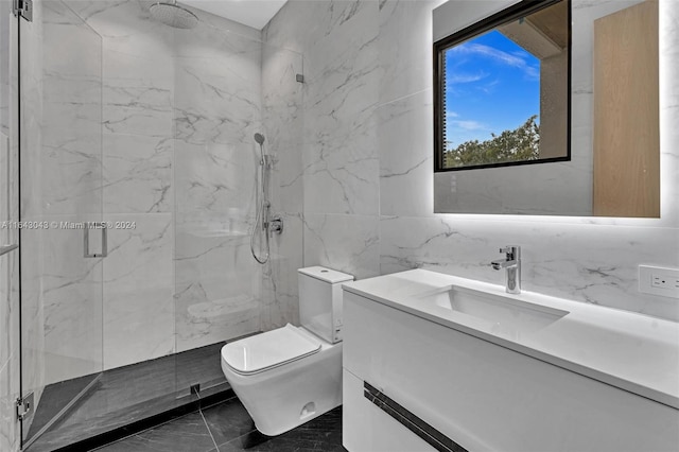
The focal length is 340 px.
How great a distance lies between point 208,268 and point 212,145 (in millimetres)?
791

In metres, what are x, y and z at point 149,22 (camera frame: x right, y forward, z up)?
(-1.33, 2.34, 1.42)

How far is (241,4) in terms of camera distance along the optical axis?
8.23ft

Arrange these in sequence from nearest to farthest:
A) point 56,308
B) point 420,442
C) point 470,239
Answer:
point 420,442
point 470,239
point 56,308

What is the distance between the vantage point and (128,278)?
232 cm

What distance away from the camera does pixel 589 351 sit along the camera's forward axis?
2.35ft

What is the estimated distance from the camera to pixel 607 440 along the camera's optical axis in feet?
2.07

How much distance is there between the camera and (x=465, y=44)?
1.40m

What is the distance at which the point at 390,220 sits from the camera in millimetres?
1718

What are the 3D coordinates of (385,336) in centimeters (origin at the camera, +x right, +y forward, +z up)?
(16, 113, -37)

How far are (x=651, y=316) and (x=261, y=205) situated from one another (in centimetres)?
201

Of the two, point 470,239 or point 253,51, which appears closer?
point 470,239

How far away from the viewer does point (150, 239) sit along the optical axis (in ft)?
7.82

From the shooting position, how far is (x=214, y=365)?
7.09ft

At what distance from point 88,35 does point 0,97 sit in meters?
0.91

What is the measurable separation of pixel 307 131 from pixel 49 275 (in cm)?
174

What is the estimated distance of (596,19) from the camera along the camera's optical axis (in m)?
1.03

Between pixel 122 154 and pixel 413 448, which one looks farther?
pixel 122 154

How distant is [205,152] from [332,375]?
155 cm

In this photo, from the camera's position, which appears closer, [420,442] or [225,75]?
[420,442]

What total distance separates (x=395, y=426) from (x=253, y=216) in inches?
62.5

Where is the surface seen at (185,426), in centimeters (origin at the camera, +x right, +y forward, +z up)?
(-83, 180, -107)

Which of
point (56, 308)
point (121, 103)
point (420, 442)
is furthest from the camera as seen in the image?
point (121, 103)
